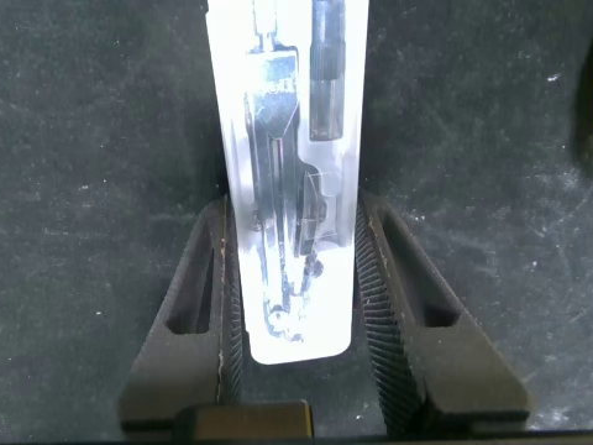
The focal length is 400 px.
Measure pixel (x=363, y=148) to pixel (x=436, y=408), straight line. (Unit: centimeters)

7.2 cm

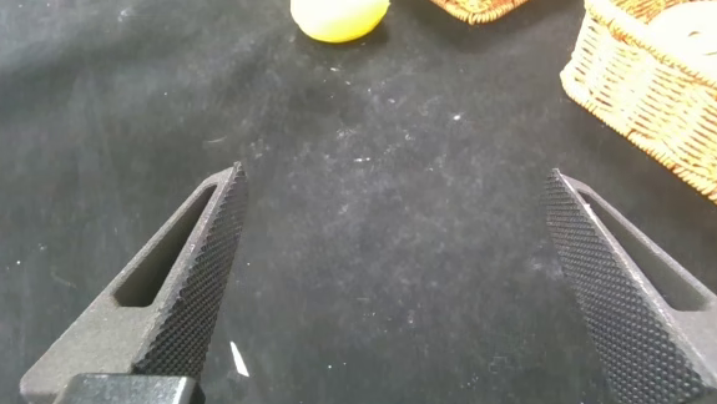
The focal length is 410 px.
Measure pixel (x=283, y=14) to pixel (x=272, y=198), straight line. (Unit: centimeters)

21.5 cm

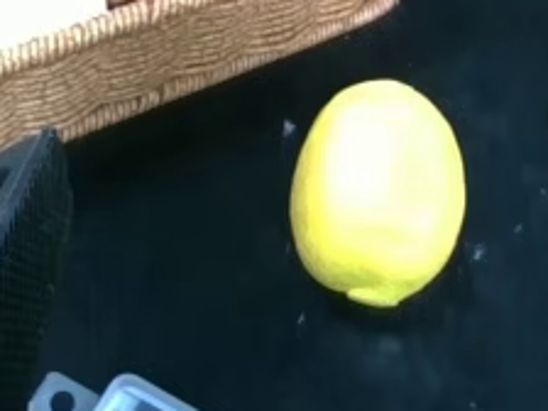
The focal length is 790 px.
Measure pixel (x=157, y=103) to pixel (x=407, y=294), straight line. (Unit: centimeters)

12.3 cm

